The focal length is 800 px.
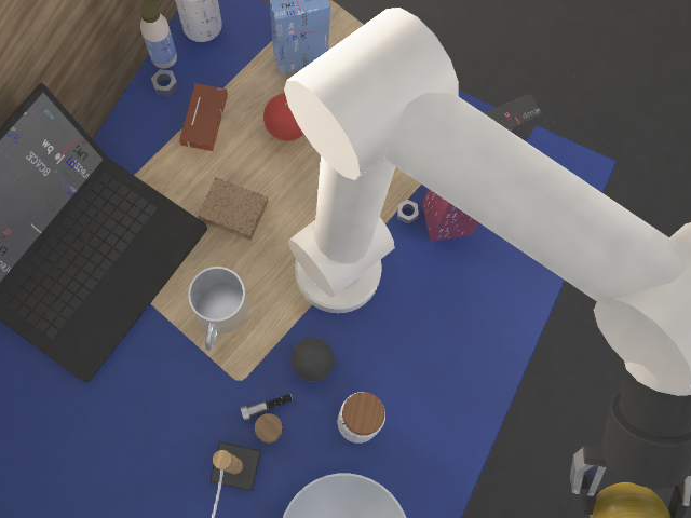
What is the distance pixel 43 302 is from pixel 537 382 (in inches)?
47.16

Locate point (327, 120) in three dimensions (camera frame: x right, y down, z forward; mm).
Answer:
(-15, -115, 662)

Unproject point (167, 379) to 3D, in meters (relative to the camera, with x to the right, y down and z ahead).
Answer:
(-0.274, 0.186, 1.226)

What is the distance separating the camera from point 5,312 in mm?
1231

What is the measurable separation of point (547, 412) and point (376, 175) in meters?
1.306

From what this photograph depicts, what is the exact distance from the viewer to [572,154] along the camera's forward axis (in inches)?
53.84

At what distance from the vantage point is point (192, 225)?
1286mm

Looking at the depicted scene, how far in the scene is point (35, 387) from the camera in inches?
47.76

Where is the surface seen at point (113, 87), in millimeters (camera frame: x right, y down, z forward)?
(-443, -328, 1516)

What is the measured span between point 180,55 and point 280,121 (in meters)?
0.249

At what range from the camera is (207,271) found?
1192 millimetres

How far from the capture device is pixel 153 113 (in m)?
1.356

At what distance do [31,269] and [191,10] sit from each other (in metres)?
0.493

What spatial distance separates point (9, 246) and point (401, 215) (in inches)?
24.35

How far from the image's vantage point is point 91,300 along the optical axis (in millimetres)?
1242

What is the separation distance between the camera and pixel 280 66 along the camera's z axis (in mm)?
1359

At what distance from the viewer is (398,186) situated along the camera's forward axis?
1335 millimetres

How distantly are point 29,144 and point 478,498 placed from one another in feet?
4.161
